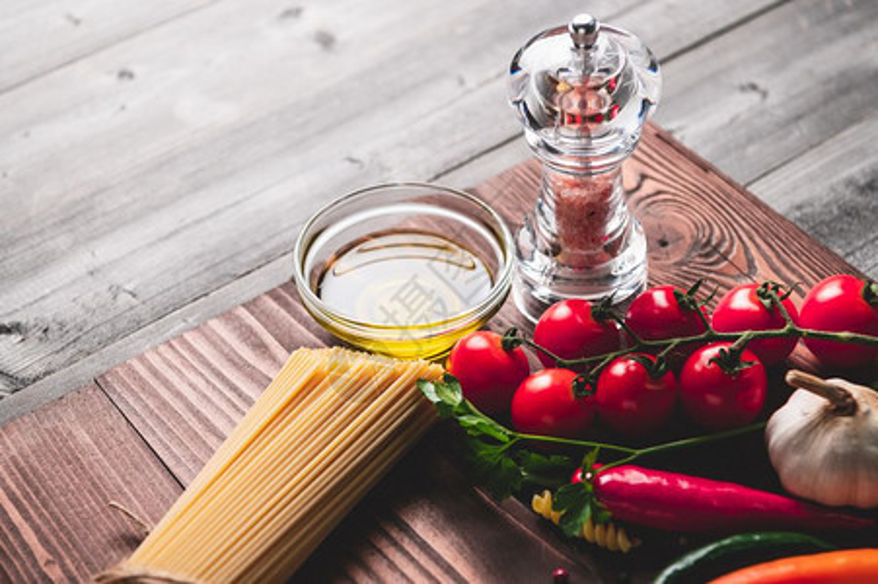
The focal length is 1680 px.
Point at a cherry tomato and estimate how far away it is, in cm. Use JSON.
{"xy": [551, 405], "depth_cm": 61.7}
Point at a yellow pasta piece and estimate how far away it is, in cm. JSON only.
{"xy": [588, 528], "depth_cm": 59.9}
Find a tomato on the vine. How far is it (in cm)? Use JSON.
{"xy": [723, 386], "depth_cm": 61.0}
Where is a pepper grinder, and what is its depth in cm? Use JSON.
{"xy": [581, 162], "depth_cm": 65.2}
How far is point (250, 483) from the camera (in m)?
0.601
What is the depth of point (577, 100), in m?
0.640
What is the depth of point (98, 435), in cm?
65.0
